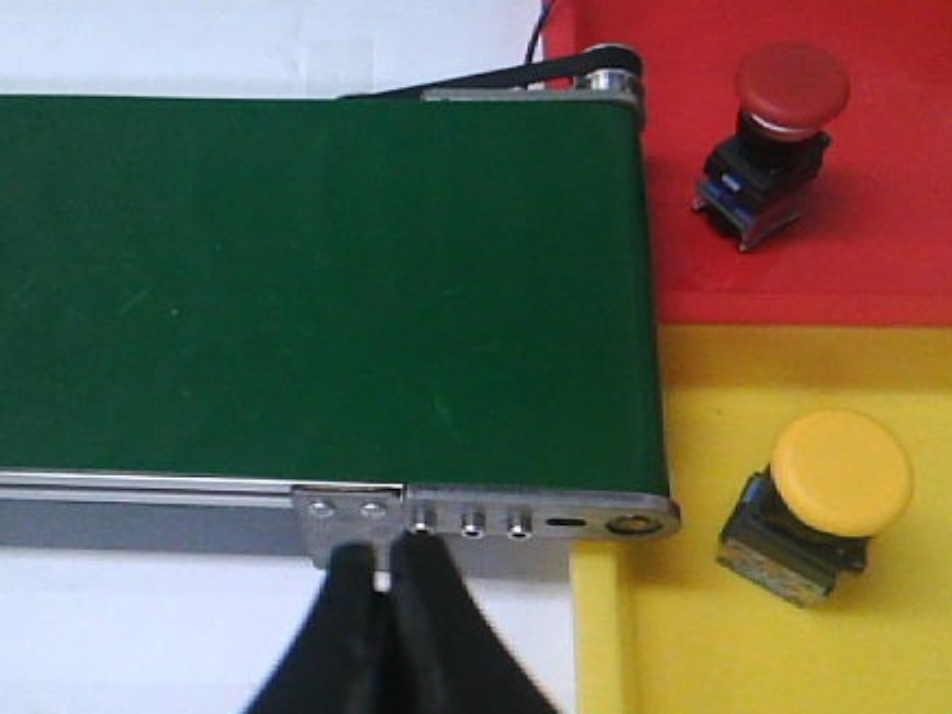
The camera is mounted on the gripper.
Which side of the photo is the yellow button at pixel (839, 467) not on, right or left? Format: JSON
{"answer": "left"}

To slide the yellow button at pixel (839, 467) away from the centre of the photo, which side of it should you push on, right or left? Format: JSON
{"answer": "left"}

